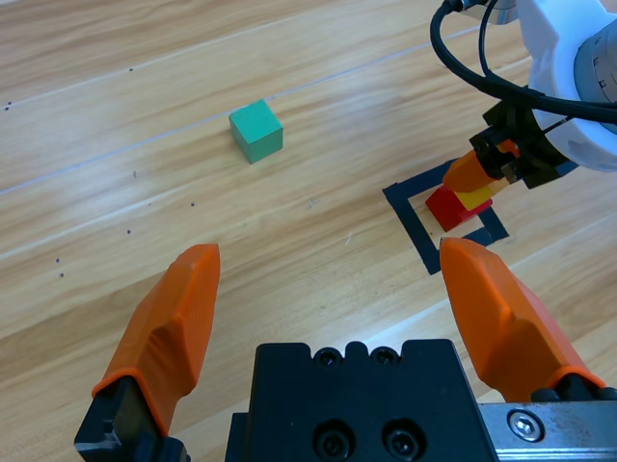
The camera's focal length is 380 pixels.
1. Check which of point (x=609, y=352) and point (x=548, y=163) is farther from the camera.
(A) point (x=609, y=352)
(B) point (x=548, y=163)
A
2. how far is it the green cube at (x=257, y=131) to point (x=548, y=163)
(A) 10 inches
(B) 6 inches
A
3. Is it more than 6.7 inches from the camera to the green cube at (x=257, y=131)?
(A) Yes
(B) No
A
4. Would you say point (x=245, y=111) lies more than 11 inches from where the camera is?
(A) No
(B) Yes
B
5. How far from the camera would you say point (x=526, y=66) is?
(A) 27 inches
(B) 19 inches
B
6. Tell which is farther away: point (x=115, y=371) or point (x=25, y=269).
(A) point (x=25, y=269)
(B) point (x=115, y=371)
A
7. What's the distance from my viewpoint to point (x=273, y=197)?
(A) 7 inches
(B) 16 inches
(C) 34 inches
B
